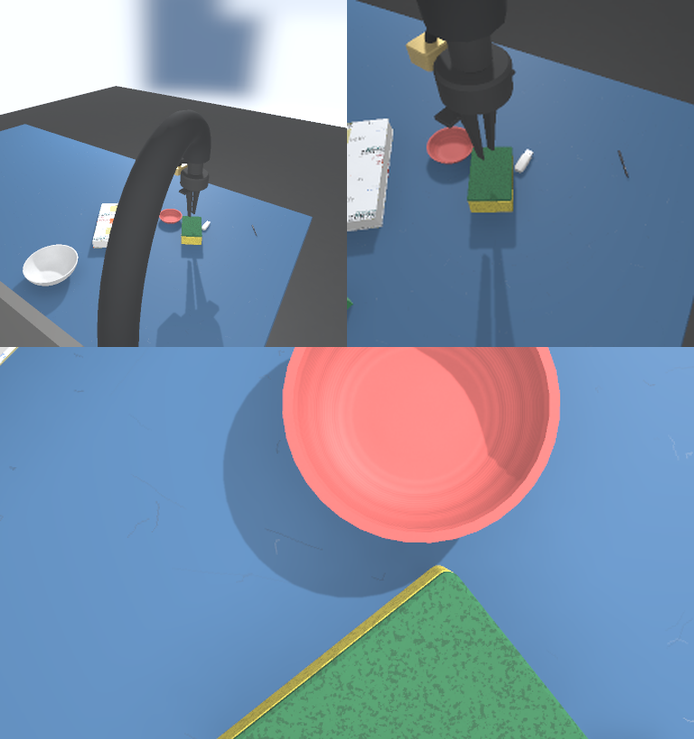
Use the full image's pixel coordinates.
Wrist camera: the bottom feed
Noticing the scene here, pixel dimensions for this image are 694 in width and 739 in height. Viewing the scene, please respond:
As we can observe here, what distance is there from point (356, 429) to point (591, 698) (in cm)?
11.2

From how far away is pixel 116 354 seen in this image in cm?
20.8

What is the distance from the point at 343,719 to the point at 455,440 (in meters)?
0.089

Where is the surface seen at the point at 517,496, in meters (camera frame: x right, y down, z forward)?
(0.048, -0.013, 0.181)

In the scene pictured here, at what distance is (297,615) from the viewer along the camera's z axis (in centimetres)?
20.5

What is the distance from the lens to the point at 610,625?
0.200m

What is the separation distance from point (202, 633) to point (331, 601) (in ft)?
0.137

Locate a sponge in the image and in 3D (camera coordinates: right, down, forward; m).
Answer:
(403, 716), at (0.014, 0.044, 0.166)

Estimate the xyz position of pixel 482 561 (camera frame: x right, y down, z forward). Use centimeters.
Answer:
(4.2, 0.6, 20.2)

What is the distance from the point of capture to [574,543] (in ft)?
0.655

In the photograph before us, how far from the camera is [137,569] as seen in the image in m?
0.208

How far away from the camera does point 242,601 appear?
20.6 centimetres

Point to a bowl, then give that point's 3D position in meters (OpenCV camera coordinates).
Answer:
(420, 405), at (0.023, -0.043, 0.198)

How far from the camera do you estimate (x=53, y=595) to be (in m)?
0.210

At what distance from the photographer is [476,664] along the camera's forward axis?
16.5 centimetres
